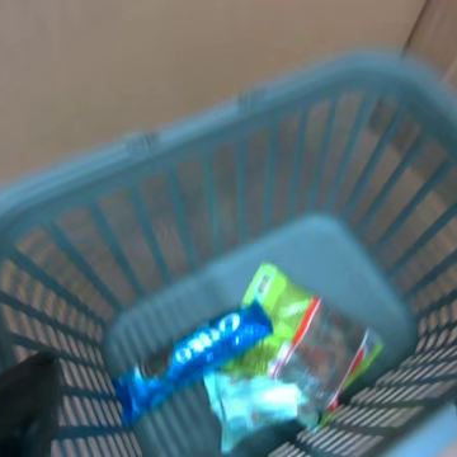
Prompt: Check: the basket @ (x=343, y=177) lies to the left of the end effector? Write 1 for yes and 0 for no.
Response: 0

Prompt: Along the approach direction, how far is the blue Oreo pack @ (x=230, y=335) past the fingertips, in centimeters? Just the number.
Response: 30.2

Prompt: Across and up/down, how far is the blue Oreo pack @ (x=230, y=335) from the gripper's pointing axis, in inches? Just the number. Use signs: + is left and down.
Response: (1.2, 9.7)

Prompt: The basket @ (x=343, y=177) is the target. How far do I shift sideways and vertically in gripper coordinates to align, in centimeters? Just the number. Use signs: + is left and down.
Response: (-10.9, 9.5)

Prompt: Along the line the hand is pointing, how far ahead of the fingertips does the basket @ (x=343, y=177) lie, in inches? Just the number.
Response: 16.6

